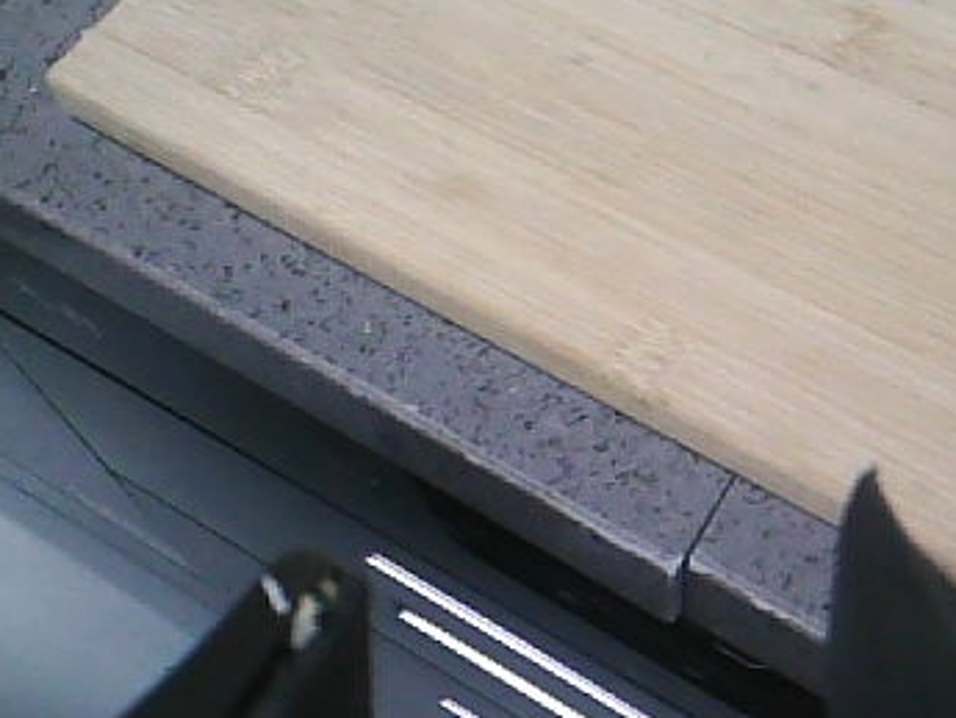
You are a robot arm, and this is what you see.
How big is the sideways gap from the hand to the wooden cutting board seen at 868,103, and which way in centimetres? Round it. Write numbers in words.
Answer:
Seven centimetres right.
What depth does the camera see the wooden cutting board seen at 868,103 at in centimetres? Round it. Write numbers in words.
Answer:
Thirty-five centimetres.
